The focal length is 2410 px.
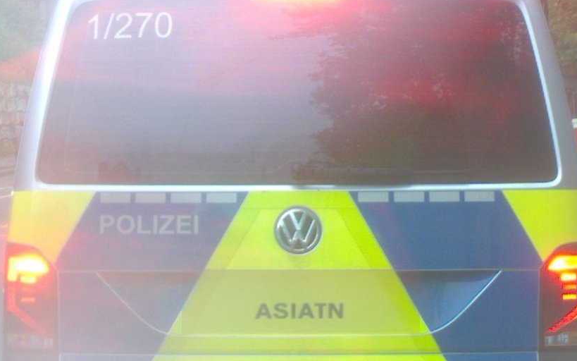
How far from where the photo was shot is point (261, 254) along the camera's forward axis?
7.05 m

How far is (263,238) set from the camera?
23.0 feet

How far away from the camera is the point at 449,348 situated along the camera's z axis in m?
6.99

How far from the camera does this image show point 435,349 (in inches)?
276

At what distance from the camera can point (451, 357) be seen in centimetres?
700

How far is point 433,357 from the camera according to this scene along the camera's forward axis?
7009mm

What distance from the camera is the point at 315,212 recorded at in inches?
275
